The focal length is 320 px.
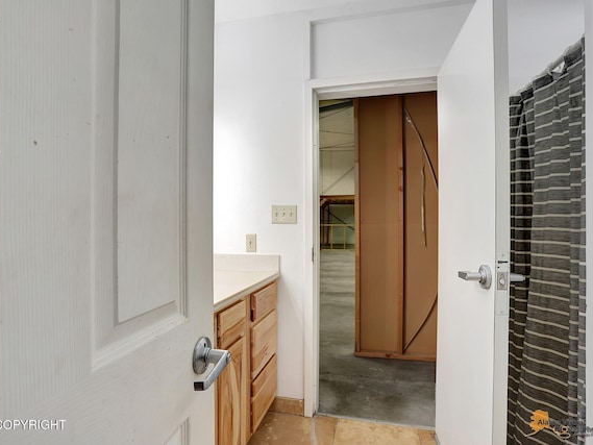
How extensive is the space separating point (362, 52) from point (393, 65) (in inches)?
7.7

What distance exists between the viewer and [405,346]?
9.04 ft

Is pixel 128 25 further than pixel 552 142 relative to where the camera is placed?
No

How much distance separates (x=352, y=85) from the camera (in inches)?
74.1

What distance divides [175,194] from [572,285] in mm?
1357

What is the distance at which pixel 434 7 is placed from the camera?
182 centimetres

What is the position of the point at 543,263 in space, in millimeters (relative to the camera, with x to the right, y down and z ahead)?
(974, 161, 1317)

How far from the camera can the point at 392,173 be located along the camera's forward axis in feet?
9.14

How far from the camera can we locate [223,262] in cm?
199

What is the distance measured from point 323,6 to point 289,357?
6.80ft

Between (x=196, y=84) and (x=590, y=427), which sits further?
(x=590, y=427)

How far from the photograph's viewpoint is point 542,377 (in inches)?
51.1

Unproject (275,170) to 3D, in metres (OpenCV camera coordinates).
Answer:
(-0.13, -0.32, 1.97)

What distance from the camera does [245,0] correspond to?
6.11 ft

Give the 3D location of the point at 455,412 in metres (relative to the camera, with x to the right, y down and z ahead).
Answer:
(0.66, 0.78, 1.36)

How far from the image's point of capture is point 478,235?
1137 mm

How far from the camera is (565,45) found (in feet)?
4.94

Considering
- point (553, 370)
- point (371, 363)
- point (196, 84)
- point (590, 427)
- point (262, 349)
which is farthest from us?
point (371, 363)

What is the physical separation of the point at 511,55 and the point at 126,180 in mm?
1944

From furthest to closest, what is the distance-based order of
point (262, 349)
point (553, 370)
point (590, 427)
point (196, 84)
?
point (262, 349) > point (553, 370) > point (590, 427) > point (196, 84)

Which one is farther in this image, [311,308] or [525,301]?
[311,308]

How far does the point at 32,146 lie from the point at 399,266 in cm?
273

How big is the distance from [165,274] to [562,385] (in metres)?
1.49
